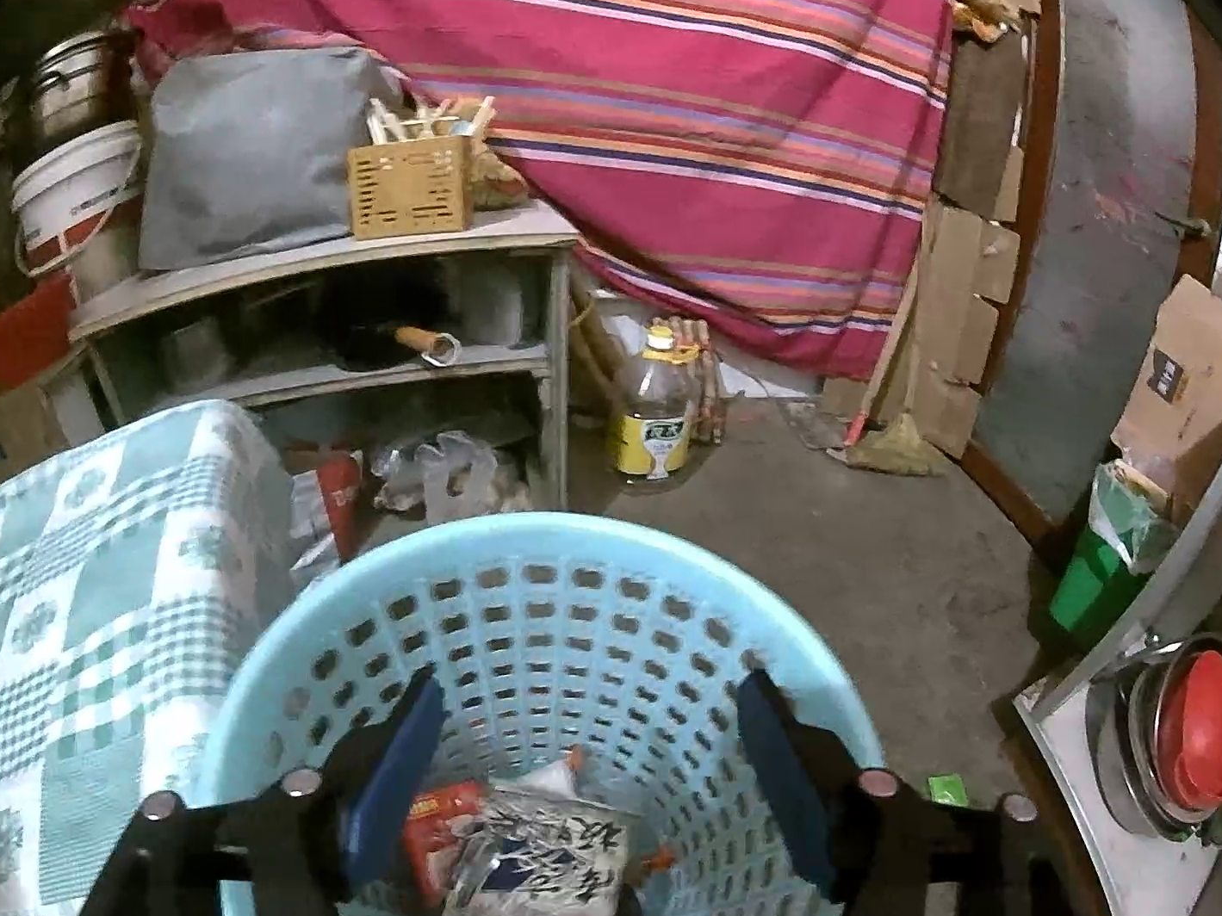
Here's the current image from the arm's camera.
The longest side of the oil bottle at (660, 388) is approximately 326 millimeters.
The distance from the light blue basket at (611, 637) to the oil bottle at (660, 388) is 770 millimeters.
Of the oil bottle at (660, 388) and the light blue basket, nearest the camera position is the light blue basket.
